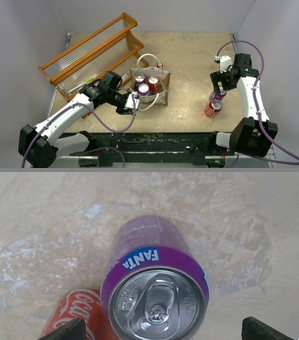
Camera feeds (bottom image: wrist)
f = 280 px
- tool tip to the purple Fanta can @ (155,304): 1 cm.
